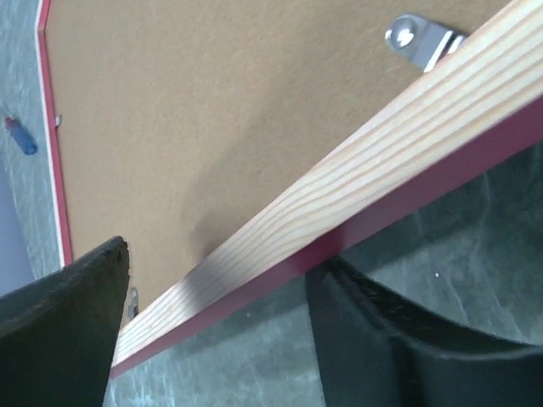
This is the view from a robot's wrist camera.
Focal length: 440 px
From the viewpoint of this photo, the spot at pixel (136, 377) is 38.5 centimetres away.
The estimated depth of the spot at pixel (143, 215) from the camera is 22.8 centimetres.
In this photo, of the spot at pixel (505, 239) and the spot at pixel (121, 105), the more distant one is the spot at pixel (121, 105).
As the crow flies, the spot at pixel (170, 149) to the spot at pixel (143, 215) is 4.2 centimetres.
Of the spot at pixel (83, 88) and the spot at pixel (54, 131), the one sitting further away is the spot at pixel (54, 131).
In this image, the depth of the spot at pixel (170, 149) is roughly 20.8 centimetres.
